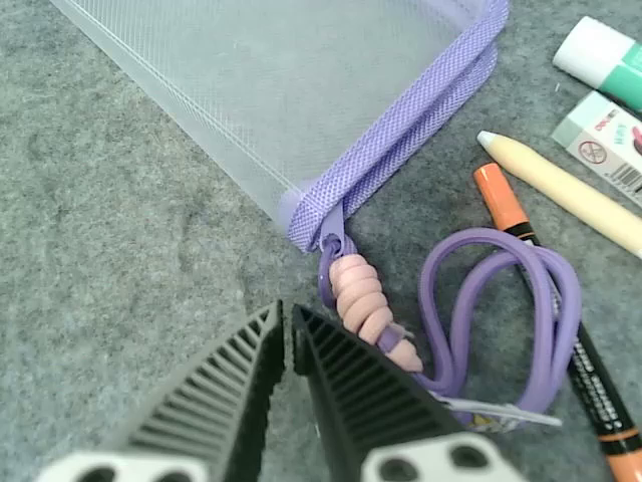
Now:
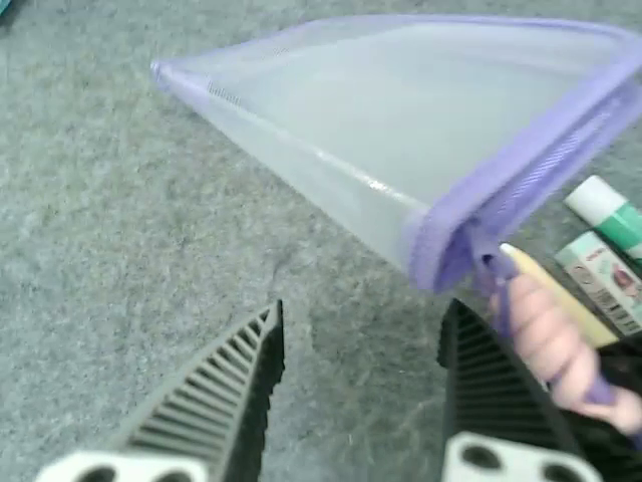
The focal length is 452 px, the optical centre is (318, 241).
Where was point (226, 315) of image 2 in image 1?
[129, 298]
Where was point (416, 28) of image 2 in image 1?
out of view
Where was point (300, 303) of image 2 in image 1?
[226, 263]
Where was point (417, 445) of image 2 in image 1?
hidden
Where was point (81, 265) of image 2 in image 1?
out of view
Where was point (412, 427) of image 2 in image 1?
hidden
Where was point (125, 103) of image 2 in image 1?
out of view
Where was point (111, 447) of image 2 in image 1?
on the gripper
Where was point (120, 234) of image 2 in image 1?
out of view
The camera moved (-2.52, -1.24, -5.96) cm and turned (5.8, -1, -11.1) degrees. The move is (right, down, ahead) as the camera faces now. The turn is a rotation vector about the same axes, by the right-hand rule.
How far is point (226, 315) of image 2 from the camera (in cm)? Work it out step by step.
Match in image 1: (129, 298)
Lens distortion: small
With the camera's turn undone = (129, 298) rotated by (-5.8, 1, 11.1) degrees = (124, 307)
Parallax in x = 124 - 226 = -102 px
Pixels from centre = 124 - 318 = -194 px
Depth = (focal length * move right - pixels from centre * move ahead) / parallax = (452 * (-2.52) - (-194) * (-5.96)) / (-102) = (-1139.04 - 1156.24) / (-102) = -2295.28 / (-102) = 22.5 cm
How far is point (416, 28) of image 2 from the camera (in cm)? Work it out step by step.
Match in image 1: out of view, so can't triangulate
Depth by eye ≈ 30.8 cm
